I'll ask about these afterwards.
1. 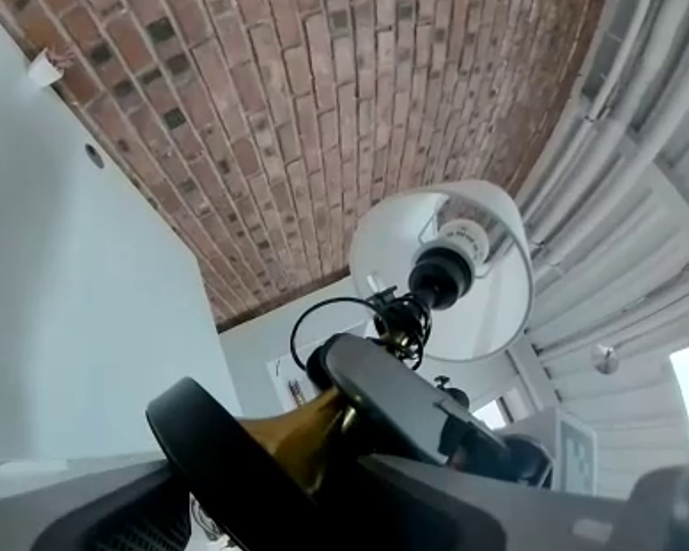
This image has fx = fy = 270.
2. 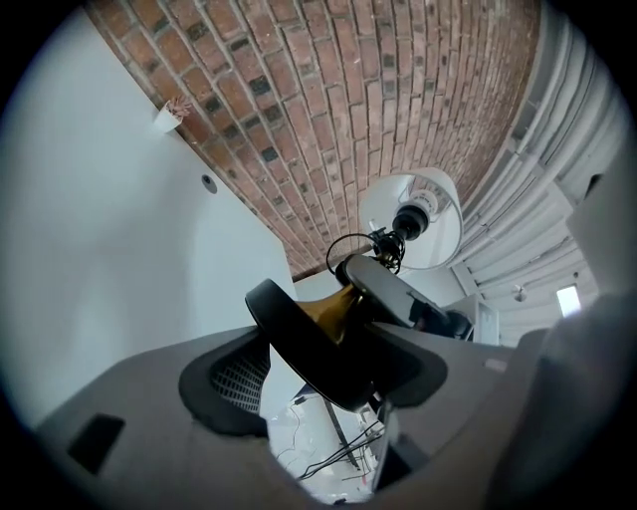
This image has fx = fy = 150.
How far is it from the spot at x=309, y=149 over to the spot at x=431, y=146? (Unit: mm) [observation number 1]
492 mm

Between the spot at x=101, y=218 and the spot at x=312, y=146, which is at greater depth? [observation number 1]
The spot at x=312, y=146

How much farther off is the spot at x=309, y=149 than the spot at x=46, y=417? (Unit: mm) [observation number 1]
639 mm

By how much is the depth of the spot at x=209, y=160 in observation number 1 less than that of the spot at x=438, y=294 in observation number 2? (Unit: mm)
1329 mm

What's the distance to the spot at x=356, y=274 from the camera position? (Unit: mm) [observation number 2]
119 mm

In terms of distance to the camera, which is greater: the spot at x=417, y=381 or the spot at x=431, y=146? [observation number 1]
The spot at x=431, y=146

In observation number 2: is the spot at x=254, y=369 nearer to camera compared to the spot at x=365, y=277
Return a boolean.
True

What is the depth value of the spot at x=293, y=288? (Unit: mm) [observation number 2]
653 mm

